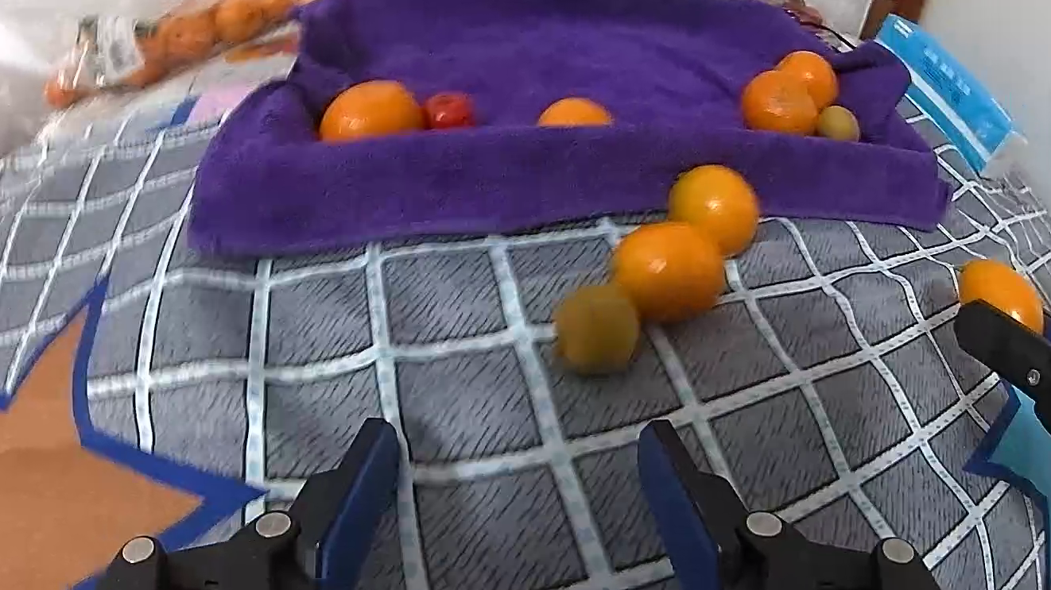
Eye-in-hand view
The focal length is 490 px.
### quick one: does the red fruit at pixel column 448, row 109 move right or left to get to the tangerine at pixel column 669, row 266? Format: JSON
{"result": "right"}

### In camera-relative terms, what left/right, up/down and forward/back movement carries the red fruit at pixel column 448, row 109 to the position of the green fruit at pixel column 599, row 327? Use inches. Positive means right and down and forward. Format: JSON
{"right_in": 2.0, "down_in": 3.4, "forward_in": -2.2}

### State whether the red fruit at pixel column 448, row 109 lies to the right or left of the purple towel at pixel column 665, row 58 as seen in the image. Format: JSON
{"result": "left"}

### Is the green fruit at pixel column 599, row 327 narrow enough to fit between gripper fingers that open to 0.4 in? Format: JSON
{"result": false}

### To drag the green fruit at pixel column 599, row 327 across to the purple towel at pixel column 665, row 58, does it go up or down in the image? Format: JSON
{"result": "up"}

